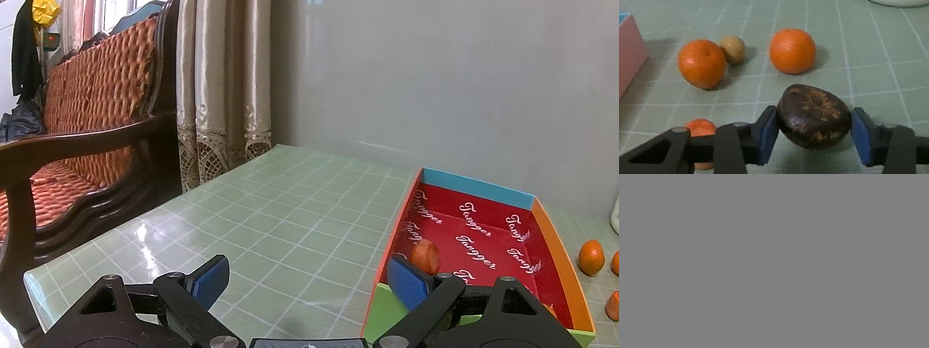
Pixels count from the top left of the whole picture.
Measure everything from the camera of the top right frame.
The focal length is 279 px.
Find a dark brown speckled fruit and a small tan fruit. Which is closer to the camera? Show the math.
Dark brown speckled fruit: at (814, 116), depth ≈ 12.8 cm
Small tan fruit: at (733, 48), depth ≈ 24.1 cm
Depths: 12.8 < 24.1
Closer to the camera: dark brown speckled fruit
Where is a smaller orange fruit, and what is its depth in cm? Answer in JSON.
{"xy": [698, 128], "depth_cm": 16.1}
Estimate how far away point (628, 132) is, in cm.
18.6
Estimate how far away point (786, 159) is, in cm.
16.4
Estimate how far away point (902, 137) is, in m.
0.09
